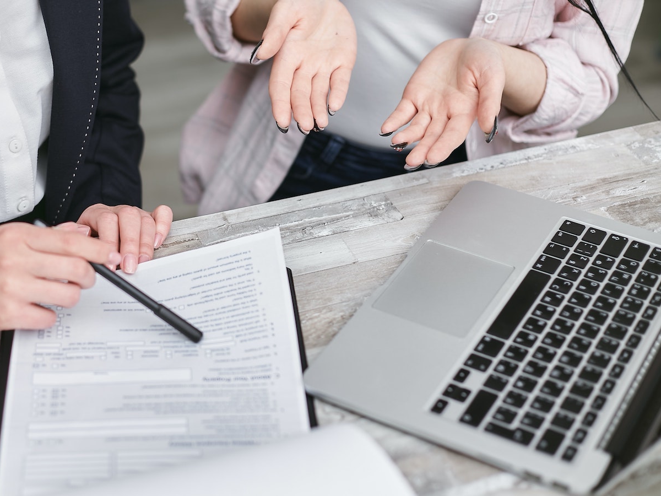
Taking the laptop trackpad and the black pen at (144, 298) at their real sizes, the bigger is the black pen.
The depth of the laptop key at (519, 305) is 23 inches.
